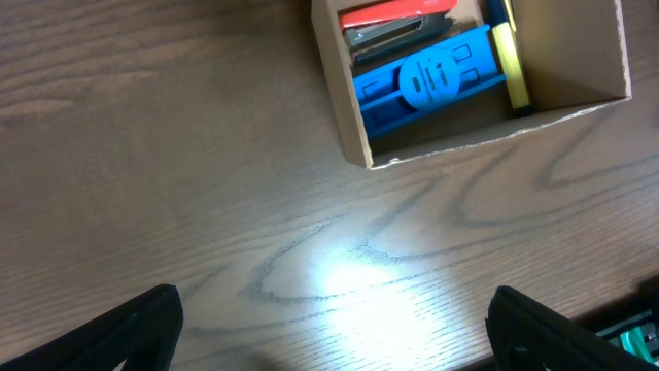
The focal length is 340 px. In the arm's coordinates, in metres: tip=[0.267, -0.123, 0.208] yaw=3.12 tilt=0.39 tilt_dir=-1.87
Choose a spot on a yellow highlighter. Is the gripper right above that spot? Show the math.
Yellow highlighter: pixel (499, 24)
Going straight down, the gripper lands at: (304, 203)
Gap right in the image ≈ 0.170 m
Gap up in the image ≈ 0.162 m
Image right, in the arm's axes = (cos(yaw), sin(yaw)) = (cos(3.12), sin(3.12)) = (-1.000, 0.022)
Image up, in the arm's axes = (-sin(yaw), cos(yaw)) = (-0.022, -1.000)
Move = gap right × image right + gap up × image up = 0.170 × (-1.000, 0.022) + 0.162 × (-0.022, -1.000) = (-0.174, -0.158) m
Target = tip + move = (0.267, -0.123) + (-0.174, -0.158) = (0.093, -0.281) m
Distance to move = √((-0.174)² + (-0.158)²) = 0.235 m
Lined up (within 0.02 m)? 0.235 ≥ 0.02, so no
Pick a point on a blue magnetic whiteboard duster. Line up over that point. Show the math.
Blue magnetic whiteboard duster: pixel (434, 77)
Going straight down, the gripper lands at: (304, 203)
Gap right in the image ≈ 0.107 m
Gap up in the image ≈ 0.110 m
Image right, in the arm's axes = (cos(yaw), sin(yaw)) = (cos(3.12), sin(3.12)) = (-1.000, 0.022)
Image up, in the arm's axes = (-sin(yaw), cos(yaw)) = (-0.022, -1.000)
Move = gap right × image right + gap up × image up = 0.107 × (-1.000, 0.022) + 0.110 × (-0.022, -1.000) = (-0.109, -0.108) m
Target = tip + move = (0.267, -0.123) + (-0.109, -0.108) = (0.158, -0.231) m
Distance to move = √((-0.109)² + (-0.108)²) = 0.153 m
Lined up already (within 0.02 m)? 0.153 ≥ 0.02, so no
